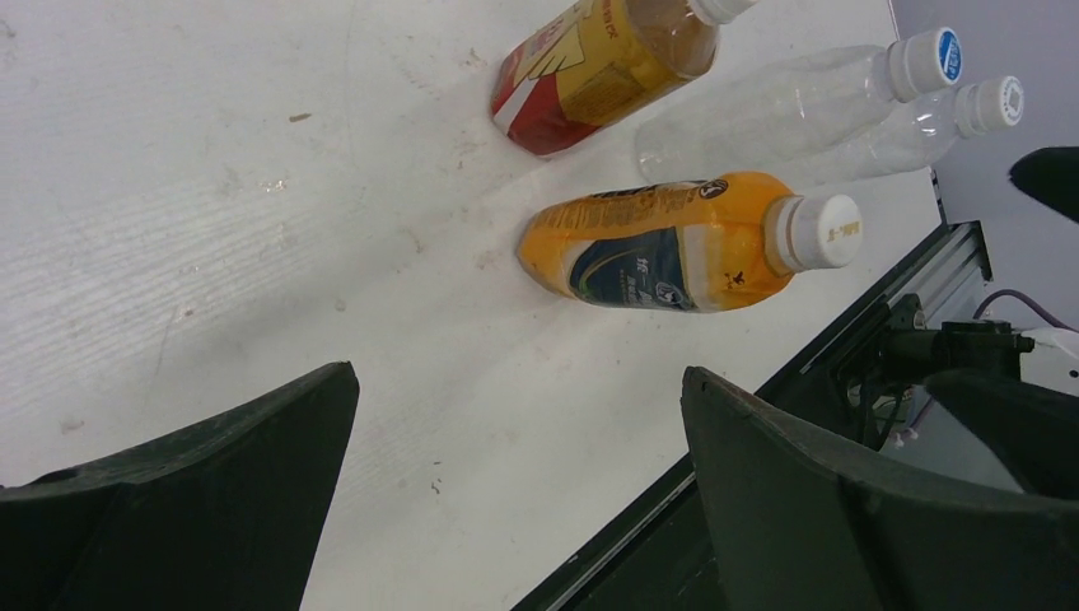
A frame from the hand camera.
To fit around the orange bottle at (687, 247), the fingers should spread 0.061 meters.
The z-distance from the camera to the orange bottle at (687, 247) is 0.248 meters.
